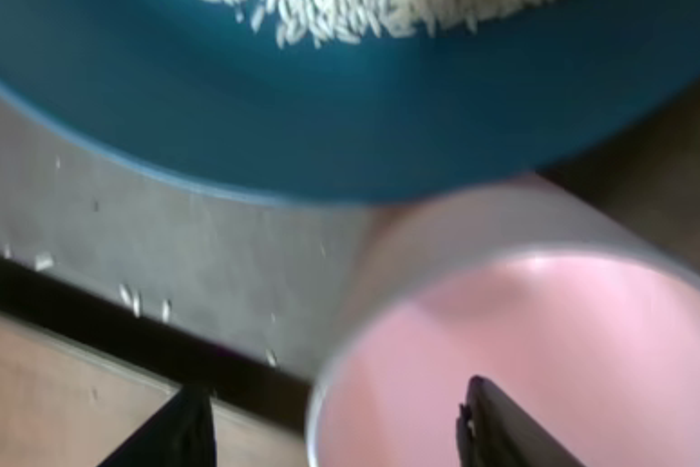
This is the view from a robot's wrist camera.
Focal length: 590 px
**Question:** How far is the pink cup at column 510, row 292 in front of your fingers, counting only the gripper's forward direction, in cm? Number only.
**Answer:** 8

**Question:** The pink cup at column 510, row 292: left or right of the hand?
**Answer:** right

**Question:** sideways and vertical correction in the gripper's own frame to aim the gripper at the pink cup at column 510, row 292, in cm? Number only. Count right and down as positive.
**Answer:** (5, 2)

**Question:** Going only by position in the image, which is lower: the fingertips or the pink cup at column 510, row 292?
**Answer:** the fingertips

